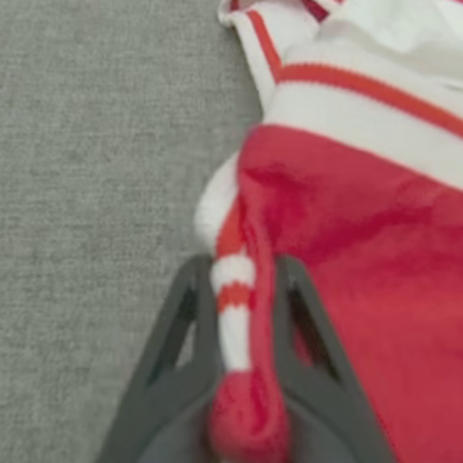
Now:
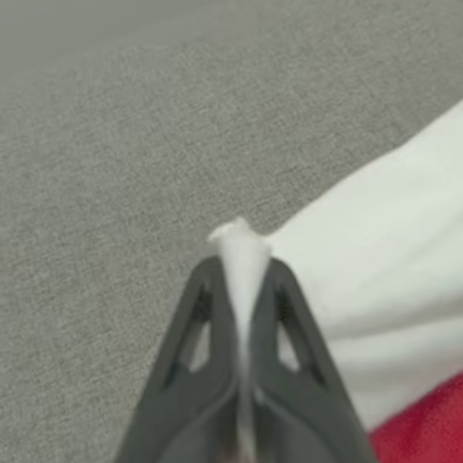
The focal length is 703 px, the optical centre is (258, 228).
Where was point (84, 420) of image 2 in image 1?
out of view
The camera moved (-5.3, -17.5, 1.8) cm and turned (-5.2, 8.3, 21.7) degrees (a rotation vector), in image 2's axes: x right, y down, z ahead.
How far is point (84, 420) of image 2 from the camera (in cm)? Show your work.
In image 1: out of view, so can't triangulate
Estimated depth: about 21.6 cm
